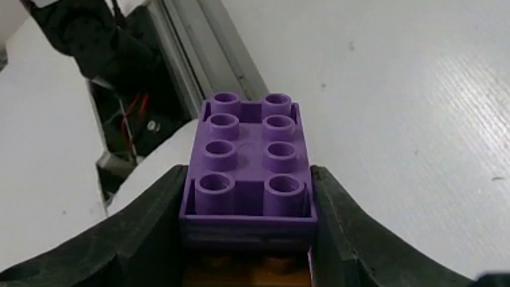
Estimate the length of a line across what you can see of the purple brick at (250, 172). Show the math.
Real size: about 3.1 cm
Edge pixels: (188, 172), (309, 172)
Size in the image = 309 - 188 = 121 px
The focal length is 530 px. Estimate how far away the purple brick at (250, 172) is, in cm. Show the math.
Depth = focal length * real size / size in the image = 530 * 3.1 / 121 = 13.6 cm
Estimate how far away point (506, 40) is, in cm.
36.6
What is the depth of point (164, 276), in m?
0.107
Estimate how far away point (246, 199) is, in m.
0.126
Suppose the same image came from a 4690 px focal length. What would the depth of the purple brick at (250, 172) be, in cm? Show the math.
Depth = focal length * real size / size in the image = 4690 * 3.1 / 121 = 120.2 cm
